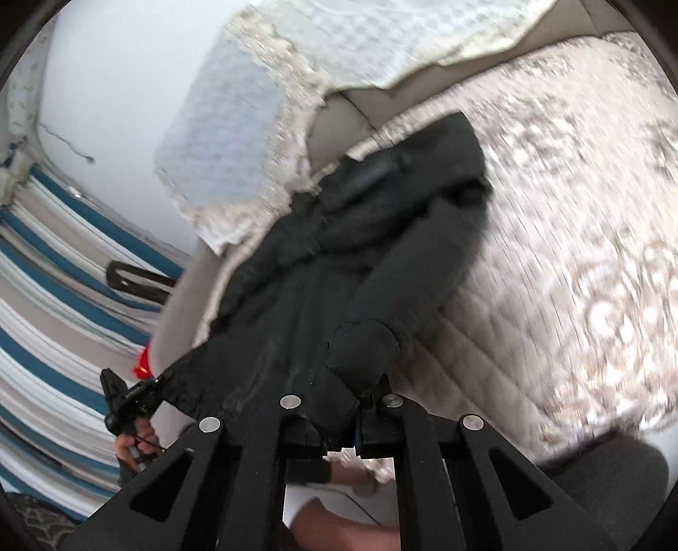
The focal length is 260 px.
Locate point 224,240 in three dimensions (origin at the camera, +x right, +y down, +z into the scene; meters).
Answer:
(-0.413, -0.164, 0.879)

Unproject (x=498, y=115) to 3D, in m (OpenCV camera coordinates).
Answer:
(0.228, -0.240, 0.256)

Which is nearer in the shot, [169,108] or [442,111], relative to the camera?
[442,111]

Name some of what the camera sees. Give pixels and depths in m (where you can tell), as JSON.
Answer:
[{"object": "patterned cover", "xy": [571, 233]}, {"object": "garment", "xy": [321, 254], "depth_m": 0.401}]

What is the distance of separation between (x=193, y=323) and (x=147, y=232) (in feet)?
3.589

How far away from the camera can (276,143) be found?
58.3 cm

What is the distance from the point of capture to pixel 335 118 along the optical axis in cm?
54.1

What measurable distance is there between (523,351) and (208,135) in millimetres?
858

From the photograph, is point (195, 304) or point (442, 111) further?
point (195, 304)

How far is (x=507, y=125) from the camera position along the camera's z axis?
0.238 m

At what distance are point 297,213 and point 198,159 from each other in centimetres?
46.1

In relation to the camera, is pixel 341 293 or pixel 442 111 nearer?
pixel 341 293

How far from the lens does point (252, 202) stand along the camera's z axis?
72.9cm

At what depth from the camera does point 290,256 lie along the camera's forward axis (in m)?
0.458

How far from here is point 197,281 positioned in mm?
875

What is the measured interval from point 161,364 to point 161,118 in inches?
36.64

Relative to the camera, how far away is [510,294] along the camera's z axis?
0.167 meters

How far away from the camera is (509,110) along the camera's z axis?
242 mm
